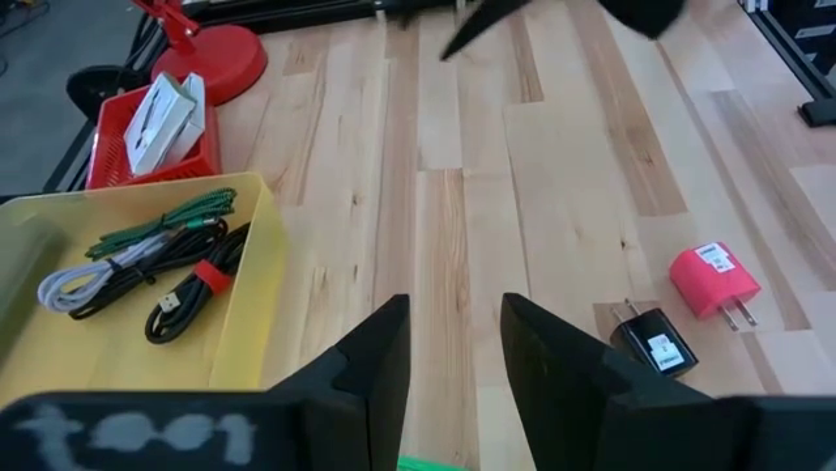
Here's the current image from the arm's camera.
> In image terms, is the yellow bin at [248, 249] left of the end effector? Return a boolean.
true
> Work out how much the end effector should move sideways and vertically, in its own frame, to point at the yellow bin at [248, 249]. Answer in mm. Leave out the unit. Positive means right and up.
-136, -56
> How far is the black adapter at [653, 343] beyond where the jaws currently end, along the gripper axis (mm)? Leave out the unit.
123
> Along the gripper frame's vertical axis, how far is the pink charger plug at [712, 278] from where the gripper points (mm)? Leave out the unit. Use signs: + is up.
-61
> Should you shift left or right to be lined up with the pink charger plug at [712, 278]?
right
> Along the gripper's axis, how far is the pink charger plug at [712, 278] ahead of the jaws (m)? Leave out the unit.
0.151
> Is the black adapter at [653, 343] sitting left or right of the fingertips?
right
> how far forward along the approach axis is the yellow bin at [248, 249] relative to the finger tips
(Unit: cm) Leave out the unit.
19.0
